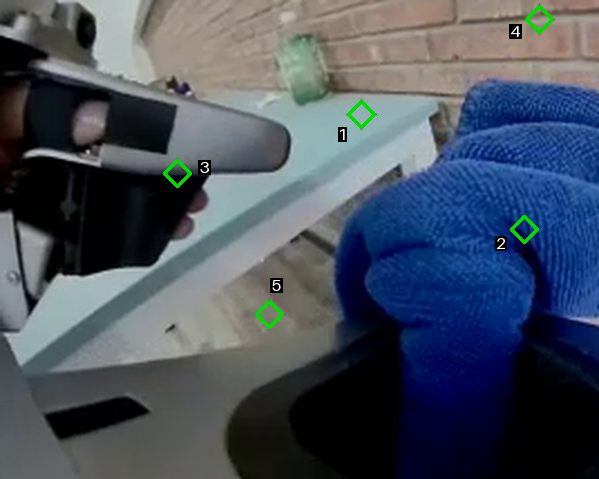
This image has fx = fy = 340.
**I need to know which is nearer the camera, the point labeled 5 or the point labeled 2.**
the point labeled 2

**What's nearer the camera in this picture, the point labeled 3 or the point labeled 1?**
the point labeled 3

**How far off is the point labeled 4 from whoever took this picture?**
10.7in

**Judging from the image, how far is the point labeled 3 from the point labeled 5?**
54.1in

